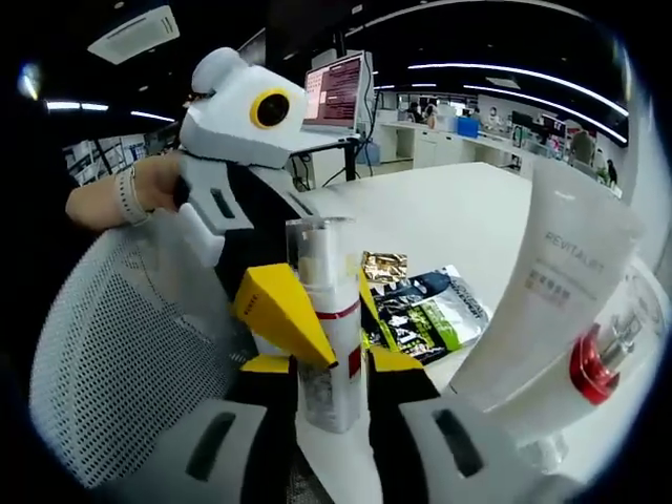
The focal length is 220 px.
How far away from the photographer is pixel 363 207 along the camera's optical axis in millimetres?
452

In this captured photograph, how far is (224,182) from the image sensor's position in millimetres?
107

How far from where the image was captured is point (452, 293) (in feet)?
0.772

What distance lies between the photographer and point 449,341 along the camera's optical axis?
18.4 centimetres

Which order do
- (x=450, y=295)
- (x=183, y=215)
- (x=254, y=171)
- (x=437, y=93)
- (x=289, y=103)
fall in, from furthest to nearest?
1. (x=437, y=93)
2. (x=450, y=295)
3. (x=254, y=171)
4. (x=289, y=103)
5. (x=183, y=215)

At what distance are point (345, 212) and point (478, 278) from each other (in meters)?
0.276

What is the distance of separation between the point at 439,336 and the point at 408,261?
12.7 cm

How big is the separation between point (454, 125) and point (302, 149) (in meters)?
2.647

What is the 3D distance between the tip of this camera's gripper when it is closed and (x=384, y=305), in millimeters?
117

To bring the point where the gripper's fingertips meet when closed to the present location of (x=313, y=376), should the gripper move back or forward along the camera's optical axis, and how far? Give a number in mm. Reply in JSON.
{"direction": "back", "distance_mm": 34}

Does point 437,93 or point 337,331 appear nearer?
point 337,331

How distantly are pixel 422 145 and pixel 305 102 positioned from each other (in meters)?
2.943

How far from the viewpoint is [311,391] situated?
0.095 m

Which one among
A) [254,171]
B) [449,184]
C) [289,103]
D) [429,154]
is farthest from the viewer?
[429,154]

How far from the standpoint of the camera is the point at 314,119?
24.92 inches

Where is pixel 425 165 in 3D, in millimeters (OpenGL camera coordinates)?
(1206, 1128, -2568)

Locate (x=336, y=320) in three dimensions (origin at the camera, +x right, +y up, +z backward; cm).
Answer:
(0.1, -2.9, -8.9)

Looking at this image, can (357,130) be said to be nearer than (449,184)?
Yes

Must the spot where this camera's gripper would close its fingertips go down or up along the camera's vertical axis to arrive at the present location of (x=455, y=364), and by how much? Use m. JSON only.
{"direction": "down", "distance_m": 0.051}

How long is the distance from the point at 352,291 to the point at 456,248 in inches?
11.39

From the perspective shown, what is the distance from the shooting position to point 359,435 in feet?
0.416

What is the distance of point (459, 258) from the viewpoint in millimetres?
292

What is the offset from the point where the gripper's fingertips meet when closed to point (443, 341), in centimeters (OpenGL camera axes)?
(9.7, -3.4, -5.8)

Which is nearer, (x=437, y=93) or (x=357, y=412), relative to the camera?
(x=357, y=412)

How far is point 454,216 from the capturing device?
398mm

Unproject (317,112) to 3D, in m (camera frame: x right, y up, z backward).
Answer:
(-0.051, 0.443, -0.607)

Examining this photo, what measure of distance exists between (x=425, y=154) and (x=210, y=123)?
2.964 meters
